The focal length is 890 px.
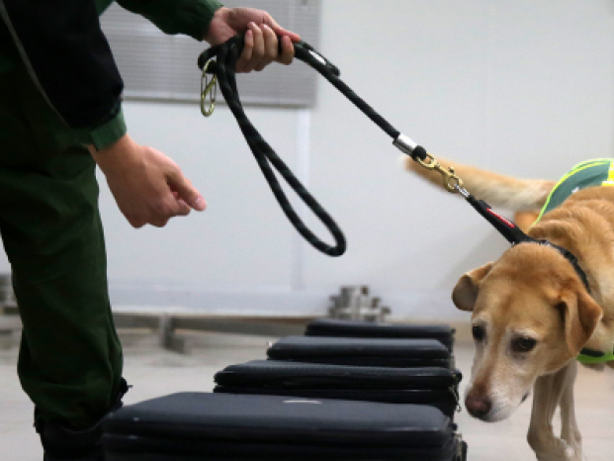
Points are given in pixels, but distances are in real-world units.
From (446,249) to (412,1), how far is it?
1.70 meters

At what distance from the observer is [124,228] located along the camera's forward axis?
20.2ft

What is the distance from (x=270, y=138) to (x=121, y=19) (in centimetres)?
128

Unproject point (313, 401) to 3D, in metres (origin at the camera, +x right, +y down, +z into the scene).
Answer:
(0.01, 0.25, 1.29)

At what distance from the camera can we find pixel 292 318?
568cm

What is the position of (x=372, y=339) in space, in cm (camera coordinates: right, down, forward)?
(18, 30, 240)

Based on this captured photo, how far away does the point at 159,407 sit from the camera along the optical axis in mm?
1216

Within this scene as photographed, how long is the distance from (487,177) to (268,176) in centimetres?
118

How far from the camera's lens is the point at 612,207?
86.9 inches

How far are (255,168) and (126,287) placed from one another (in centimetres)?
122

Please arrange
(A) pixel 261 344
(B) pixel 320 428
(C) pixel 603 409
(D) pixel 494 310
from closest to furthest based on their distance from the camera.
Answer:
(B) pixel 320 428, (D) pixel 494 310, (C) pixel 603 409, (A) pixel 261 344

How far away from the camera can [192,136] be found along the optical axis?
6.12m

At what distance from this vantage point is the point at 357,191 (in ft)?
20.3

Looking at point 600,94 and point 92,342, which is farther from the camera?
point 600,94

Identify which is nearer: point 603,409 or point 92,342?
point 92,342

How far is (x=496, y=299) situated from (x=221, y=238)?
170 inches

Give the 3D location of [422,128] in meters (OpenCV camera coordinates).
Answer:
(0.79, -0.70, 6.15)

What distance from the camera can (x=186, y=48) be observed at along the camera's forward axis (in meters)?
6.06

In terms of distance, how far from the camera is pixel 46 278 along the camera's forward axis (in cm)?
147

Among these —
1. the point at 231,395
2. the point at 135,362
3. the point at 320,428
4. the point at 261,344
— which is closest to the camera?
the point at 320,428

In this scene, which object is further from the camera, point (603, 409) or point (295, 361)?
point (603, 409)

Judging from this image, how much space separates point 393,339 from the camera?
242cm

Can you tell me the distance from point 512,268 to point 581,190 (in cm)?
51
